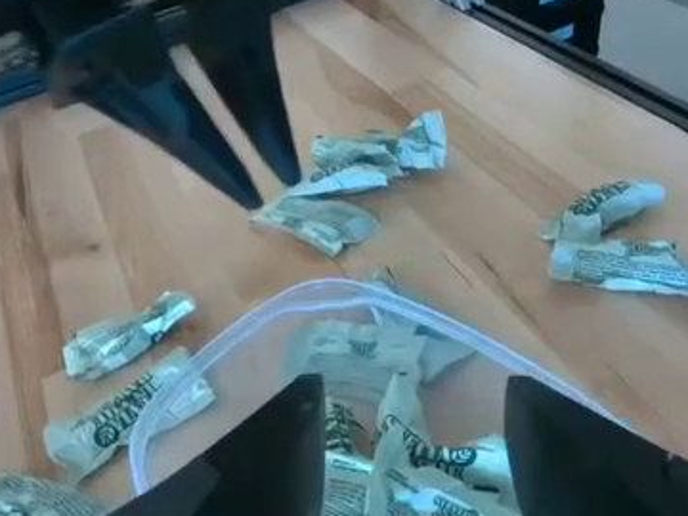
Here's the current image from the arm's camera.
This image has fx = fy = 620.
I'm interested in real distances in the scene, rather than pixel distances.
- d(the spot at pixel [648, 163], the spot at pixel [172, 427]): 24 cm
- distance from camera to the spot at pixel [360, 423]: 21 cm
- the spot at pixel [648, 163] depth: 29 cm
- depth at the spot at pixel [172, 427]: 22 cm
- front-most of the spot at pixel [589, 365], the spot at pixel [515, 107]: The spot at pixel [589, 365]
- the spot at pixel [320, 205] observed depth: 30 cm
